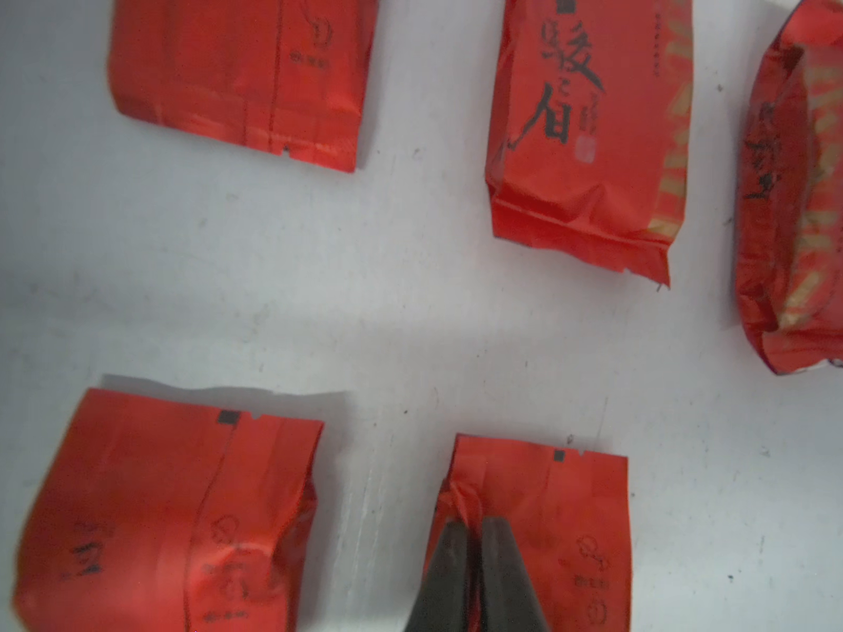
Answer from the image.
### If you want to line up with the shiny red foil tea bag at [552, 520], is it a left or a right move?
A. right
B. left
A

